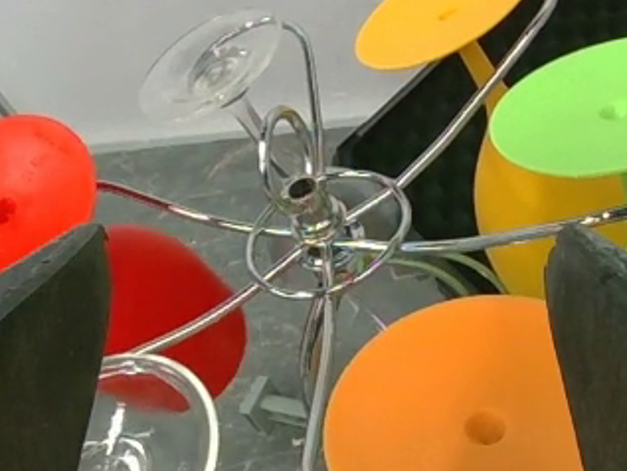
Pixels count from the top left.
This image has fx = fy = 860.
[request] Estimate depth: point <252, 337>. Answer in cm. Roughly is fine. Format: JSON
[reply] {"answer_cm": 73}
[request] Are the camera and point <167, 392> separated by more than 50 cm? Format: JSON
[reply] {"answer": false}
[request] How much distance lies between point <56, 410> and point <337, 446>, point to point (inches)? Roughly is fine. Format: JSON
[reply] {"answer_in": 4}
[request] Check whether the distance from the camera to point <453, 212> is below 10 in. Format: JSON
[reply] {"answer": false}
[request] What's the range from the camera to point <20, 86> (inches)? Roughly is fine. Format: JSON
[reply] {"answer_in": 41}
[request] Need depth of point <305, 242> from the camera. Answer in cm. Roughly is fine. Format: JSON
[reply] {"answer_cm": 28}
